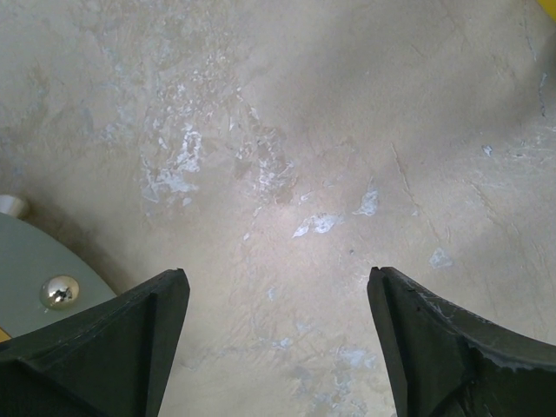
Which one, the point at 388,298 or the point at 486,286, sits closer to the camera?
the point at 388,298

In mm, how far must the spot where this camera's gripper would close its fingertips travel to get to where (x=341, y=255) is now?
144

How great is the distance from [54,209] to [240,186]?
0.155 metres

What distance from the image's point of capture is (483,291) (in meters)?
0.275

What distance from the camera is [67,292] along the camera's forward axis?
0.253 m

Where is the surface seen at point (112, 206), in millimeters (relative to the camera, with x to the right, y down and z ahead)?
(-129, -2, 300)

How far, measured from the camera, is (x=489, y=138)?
24.3cm

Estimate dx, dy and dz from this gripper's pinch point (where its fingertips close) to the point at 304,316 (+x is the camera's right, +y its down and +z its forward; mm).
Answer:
(21, 62, 156)

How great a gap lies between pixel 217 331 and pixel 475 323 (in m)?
0.267

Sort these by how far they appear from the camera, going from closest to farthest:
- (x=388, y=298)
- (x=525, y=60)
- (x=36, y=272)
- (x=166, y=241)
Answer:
(x=388, y=298), (x=525, y=60), (x=36, y=272), (x=166, y=241)

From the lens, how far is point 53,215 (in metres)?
0.310

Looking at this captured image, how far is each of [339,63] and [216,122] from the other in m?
0.094

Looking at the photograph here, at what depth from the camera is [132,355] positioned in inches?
3.97

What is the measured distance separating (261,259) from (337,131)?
0.373ft

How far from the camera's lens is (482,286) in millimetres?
274

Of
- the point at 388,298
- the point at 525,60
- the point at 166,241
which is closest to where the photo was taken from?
the point at 388,298

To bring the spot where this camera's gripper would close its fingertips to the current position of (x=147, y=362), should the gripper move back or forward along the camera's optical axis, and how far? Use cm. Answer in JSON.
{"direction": "back", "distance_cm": 3.8}

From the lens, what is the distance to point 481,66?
231 mm

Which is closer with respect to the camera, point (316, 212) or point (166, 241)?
point (316, 212)

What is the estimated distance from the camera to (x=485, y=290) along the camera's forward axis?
10.80 inches

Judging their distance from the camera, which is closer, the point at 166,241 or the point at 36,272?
the point at 36,272

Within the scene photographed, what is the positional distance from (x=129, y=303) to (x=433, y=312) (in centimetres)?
8.0

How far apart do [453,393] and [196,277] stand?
0.255 m

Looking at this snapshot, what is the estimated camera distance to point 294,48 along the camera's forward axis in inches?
9.67

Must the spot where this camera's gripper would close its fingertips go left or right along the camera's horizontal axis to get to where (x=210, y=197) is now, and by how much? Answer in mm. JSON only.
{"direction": "left", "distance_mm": 51}

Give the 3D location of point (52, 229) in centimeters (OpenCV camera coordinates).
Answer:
(-18.4, 1.7, 31.4)

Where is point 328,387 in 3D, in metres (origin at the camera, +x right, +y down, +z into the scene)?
(0.045, 0.157, 0.321)
